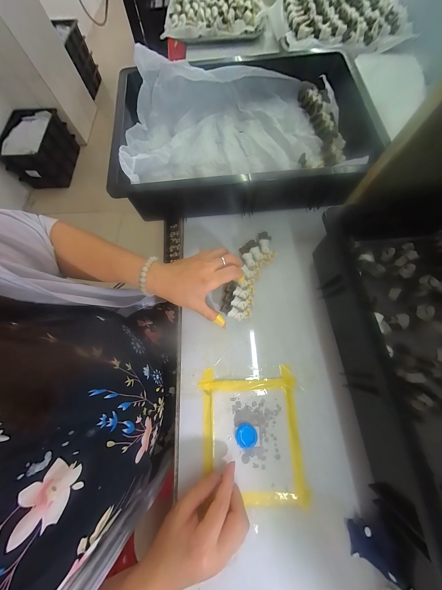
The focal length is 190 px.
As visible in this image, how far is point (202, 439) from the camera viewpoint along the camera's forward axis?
26.6cm

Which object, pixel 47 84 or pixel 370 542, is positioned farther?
pixel 47 84

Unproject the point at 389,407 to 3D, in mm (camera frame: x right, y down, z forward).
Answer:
(228, 151, 253)

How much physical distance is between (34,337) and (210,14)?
91.3 centimetres

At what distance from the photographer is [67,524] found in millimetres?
155

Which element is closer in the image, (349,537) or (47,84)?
(349,537)

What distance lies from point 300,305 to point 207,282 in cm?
17.4

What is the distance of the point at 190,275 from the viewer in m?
0.25

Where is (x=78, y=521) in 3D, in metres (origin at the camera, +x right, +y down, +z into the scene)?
(-0.123, 0.195, 0.161)

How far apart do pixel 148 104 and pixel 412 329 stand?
24.61 inches

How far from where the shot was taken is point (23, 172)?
1.43 metres

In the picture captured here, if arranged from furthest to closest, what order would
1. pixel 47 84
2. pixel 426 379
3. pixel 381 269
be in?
pixel 47 84 > pixel 381 269 > pixel 426 379

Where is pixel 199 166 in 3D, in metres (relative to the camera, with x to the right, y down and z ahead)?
(-0.042, -0.249, 0.363)

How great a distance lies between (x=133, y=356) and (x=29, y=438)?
11.5 cm

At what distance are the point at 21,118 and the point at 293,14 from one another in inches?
75.98

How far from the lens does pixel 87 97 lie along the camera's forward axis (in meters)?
1.54

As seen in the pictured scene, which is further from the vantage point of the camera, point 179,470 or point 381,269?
point 381,269

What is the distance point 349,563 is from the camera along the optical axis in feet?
0.74

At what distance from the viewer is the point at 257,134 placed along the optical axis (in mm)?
381

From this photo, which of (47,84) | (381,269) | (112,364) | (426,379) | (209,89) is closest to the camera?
(112,364)

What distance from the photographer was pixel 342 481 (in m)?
0.25

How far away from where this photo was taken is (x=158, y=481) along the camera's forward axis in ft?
1.06

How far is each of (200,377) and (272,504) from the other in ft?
0.58
